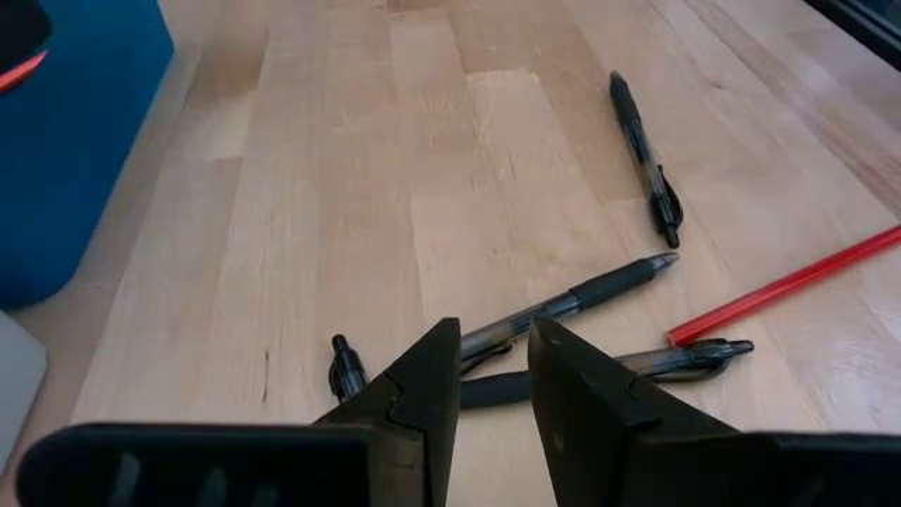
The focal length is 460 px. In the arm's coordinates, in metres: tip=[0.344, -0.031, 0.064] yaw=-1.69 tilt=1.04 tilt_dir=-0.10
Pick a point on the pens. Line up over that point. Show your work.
Pens: at (565, 304)
Spot straight below the gripper: (490, 435)
Gap right in the picture ≈ 0.033 m
Gap up in the picture ≈ 0.050 m
Picture right, in the arm's axes = (cos(yaw), sin(yaw)) = (cos(-1.69), sin(-1.69)) = (-0.119, -0.993)
Picture up, in the arm's axes = (-sin(yaw), cos(yaw)) = (0.993, -0.119)
Move = gap right * picture right + gap up * picture up = 0.033 * (-0.119, -0.993) + 0.050 * (0.993, -0.119) = (0.046, -0.039) m
Target = tip + move = (0.344, -0.031) + (0.046, -0.039) = (0.390, -0.070) m
Distance to move = sqrt(0.046^2 + (-0.039)^2) = 0.060 m
Lined up before moving (within 0.02 m)? 0.060 >= 0.02, so no
